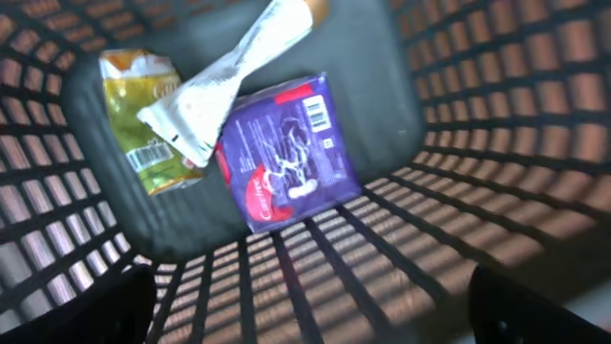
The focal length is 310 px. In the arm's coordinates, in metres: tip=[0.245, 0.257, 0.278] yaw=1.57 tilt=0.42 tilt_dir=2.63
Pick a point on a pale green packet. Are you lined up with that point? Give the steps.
Pale green packet: at (140, 77)
Going straight down, the gripper lands at: (259, 189)
Offset right in the image ≈ -0.100 m
Offset up in the image ≈ 0.097 m
Image right, in the arm's axes = (cos(yaw), sin(yaw)) = (cos(1.57), sin(1.57)) = (0.001, 1.000)
Image up, in the arm's axes = (-sin(yaw), cos(yaw)) = (-1.000, 0.001)
Move = offset right · image right + offset up · image up = -0.100 · (0.001, 1.000) + 0.097 · (-1.000, 0.001) = (-0.097, -0.100) m
Goal = tip + move = (0.245, 0.257) + (-0.097, -0.100) = (0.148, 0.157) m
Distance to move = √((-0.097)² + (-0.100)²) = 0.139 m
Lined up (within 0.02 m)? 0.139 ≥ 0.02, so no
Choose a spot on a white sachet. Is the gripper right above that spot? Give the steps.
White sachet: at (185, 118)
Going straight down, the gripper lands at: (259, 189)
Offset right in the image ≈ -0.066 m
Offset up in the image ≈ 0.065 m
Image right, in the arm's axes = (cos(yaw), sin(yaw)) = (cos(1.57), sin(1.57)) = (0.001, 1.000)
Image up, in the arm's axes = (-sin(yaw), cos(yaw)) = (-1.000, 0.001)
Move = offset right · image right + offset up · image up = -0.066 · (0.001, 1.000) + 0.065 · (-1.000, 0.001) = (-0.065, -0.066) m
Goal = tip + move = (0.245, 0.257) + (-0.065, -0.066) = (0.180, 0.191) m
Distance to move = √((-0.065)² + (-0.066)²) = 0.093 m
Lined up (within 0.02 m)? 0.093 ≥ 0.02, so no
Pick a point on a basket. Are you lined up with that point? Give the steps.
Basket: at (470, 79)
Going straight down, the gripper lands at: (259, 189)
Offset right in the image ≈ 0.190 m
Offset up in the image ≈ 0.104 m
Image right, in the arm's axes = (cos(yaw), sin(yaw)) = (cos(1.57), sin(1.57)) = (0.001, 1.000)
Image up, in the arm's axes = (-sin(yaw), cos(yaw)) = (-1.000, 0.001)
Move = offset right · image right + offset up · image up = 0.190 · (0.001, 1.000) + 0.104 · (-1.000, 0.001) = (-0.104, 0.190) m
Goal = tip + move = (0.245, 0.257) + (-0.104, 0.190) = (0.141, 0.447) m
Distance to move = √((-0.104)² + 0.190²) = 0.217 m
Lined up (within 0.02 m)? 0.217 ≥ 0.02, so no
